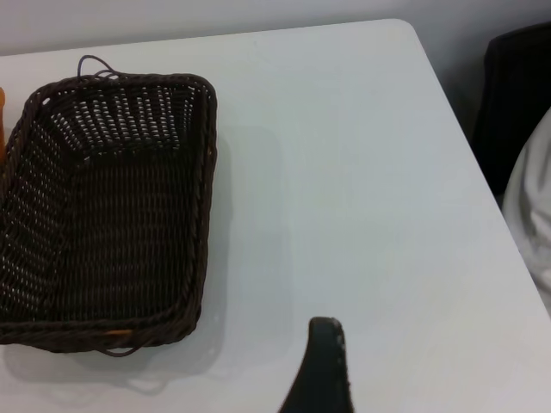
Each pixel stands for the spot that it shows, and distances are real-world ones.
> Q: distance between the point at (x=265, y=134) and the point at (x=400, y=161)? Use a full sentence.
Taking depth into account, the point at (x=265, y=134) and the point at (x=400, y=161) are 16.2 cm apart.
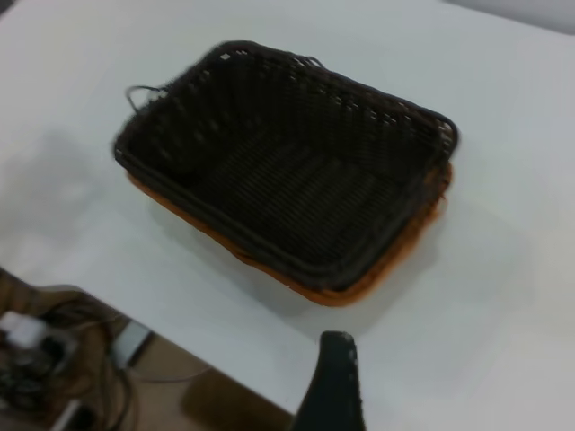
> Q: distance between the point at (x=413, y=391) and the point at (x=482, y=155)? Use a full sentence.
Taking depth into account, the point at (x=413, y=391) and the point at (x=482, y=155) are 28.1 cm apart.
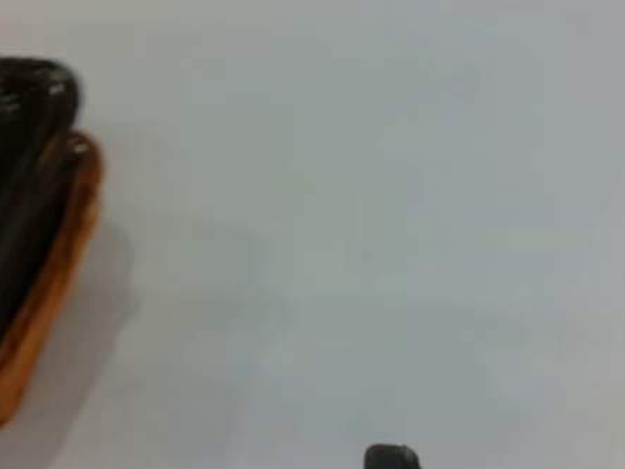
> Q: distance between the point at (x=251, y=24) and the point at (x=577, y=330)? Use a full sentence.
Taking depth into account, the point at (x=251, y=24) and the point at (x=577, y=330) are 35.5 cm apart.
